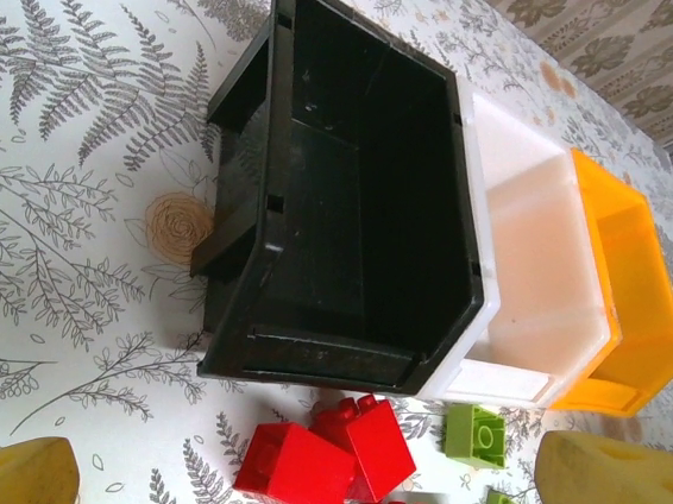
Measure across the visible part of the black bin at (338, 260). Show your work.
Actual size ≈ 12.8 cm
Edges: (219, 183), (470, 206)
Apparent size = √((470 - 219)² + (206 - 183)²) = 252 px
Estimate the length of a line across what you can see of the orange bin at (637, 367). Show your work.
Actual size ≈ 17.9 cm
Edges: (610, 413), (629, 187)
Apparent size = √((629 - 610)² + (413 - 187)²) = 227 px
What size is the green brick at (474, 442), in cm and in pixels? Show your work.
Actual size ≈ 3.5 cm
Edges: (474, 405), (474, 466)
Apparent size = 466 - 405 = 61 px
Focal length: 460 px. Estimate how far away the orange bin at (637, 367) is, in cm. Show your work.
Depth = focal length × actual size / apparent size = 460 × 17.9 / 227 = 36.3 cm
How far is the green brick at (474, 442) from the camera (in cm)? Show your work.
Depth = focal length × actual size / apparent size = 460 × 3.5 / 61 = 26.4 cm
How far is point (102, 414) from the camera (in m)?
0.19
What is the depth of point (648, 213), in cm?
37.8
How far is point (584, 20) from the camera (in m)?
0.57
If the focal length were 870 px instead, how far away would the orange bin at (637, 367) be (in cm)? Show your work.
Depth = focal length × actual size / apparent size = 870 × 17.9 / 227 = 68.6 cm
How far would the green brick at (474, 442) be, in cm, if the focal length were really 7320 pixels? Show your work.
Depth = focal length × actual size / apparent size = 7320 × 3.5 / 61 = 420.0 cm
